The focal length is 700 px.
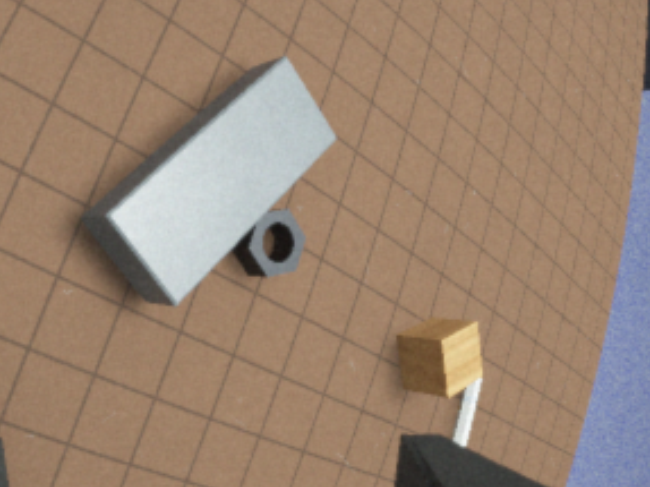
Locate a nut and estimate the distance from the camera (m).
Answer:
[281, 245], 0.293 m

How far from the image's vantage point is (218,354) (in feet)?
0.913

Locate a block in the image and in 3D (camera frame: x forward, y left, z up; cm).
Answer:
[211, 182], at (24.8, 4.0, 2.2)

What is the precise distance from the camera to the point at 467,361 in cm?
34.2

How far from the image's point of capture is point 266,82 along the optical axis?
265mm

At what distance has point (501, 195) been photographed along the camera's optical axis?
414 millimetres

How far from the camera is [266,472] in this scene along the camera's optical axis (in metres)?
0.295

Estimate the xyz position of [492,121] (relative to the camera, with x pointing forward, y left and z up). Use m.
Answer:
(0.409, -0.101, 0.072)

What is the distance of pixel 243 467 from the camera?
11.29 inches

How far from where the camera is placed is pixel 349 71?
1.082 feet

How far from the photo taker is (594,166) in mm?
502
